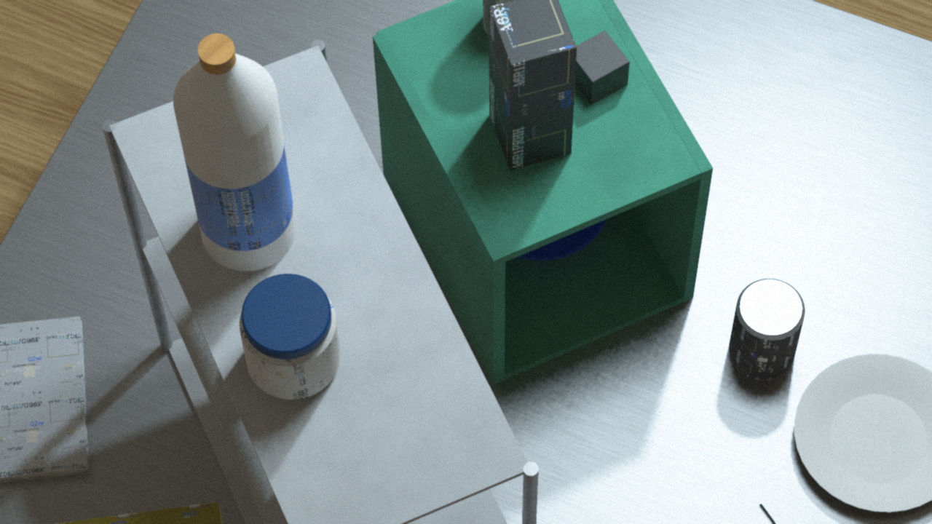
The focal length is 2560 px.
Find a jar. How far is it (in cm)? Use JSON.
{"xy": [290, 336], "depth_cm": 220.7}
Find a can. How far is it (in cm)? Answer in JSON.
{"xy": [766, 328], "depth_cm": 272.6}
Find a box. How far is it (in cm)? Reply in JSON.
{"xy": [531, 80], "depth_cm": 246.2}
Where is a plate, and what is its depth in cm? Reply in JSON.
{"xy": [869, 431], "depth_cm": 278.4}
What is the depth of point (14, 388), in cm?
280.9
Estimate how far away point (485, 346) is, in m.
2.776
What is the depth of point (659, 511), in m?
2.748
